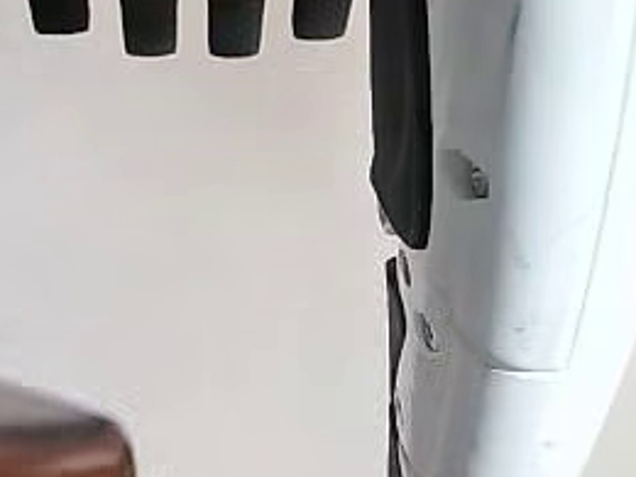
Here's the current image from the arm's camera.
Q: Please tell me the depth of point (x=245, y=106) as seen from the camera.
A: Roughly 26.5 inches.
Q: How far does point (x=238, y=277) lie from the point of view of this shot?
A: Roughly 25.1 inches.
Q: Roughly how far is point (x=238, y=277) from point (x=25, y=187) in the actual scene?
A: Roughly 8.2 inches.
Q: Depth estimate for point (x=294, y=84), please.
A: Roughly 29.1 inches.
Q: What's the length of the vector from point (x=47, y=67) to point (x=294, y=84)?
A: Roughly 11.2 inches.
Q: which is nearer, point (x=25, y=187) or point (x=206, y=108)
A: Point (x=25, y=187).
